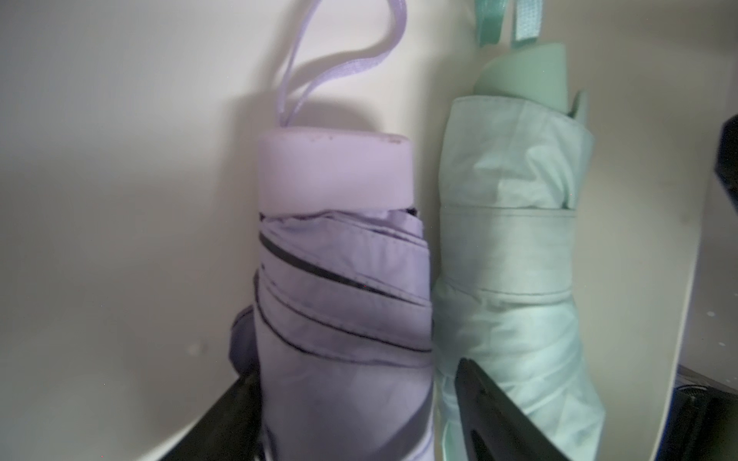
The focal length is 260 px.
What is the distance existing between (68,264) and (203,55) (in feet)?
0.213

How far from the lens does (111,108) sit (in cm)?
6.7

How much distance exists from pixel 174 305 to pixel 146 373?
2.2 centimetres

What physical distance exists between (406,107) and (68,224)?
111 millimetres

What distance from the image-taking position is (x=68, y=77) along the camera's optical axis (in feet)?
0.206

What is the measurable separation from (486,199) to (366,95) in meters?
0.057

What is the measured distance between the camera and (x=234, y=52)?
0.251 feet

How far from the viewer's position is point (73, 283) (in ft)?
0.231

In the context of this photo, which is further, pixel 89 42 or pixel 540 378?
pixel 540 378

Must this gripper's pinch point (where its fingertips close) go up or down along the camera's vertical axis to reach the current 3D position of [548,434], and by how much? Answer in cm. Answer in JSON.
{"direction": "down", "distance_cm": 2.1}

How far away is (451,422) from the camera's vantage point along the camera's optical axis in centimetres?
9.9

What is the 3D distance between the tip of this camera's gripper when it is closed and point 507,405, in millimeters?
46

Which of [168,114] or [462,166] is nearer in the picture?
[168,114]

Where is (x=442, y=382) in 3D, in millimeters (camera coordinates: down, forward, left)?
(57, 101, -30)

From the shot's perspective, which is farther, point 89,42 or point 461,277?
point 461,277

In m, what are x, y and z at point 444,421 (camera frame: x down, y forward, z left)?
(0.073, 0.103, -0.032)

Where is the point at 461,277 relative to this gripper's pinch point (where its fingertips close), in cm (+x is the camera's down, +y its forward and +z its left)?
(-3.2, 0.6, -3.8)

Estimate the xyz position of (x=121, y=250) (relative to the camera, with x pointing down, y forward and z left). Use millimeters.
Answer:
(7, 74, 70)

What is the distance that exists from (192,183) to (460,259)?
0.314 feet

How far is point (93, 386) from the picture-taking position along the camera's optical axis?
0.252ft

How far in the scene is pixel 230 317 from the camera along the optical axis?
9.2 cm

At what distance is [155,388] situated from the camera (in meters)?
0.084

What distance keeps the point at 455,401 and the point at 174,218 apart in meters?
0.114

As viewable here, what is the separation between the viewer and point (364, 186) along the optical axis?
0.226 ft

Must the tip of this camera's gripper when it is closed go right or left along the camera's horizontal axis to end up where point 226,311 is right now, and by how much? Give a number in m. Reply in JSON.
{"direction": "left", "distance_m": 0.049}
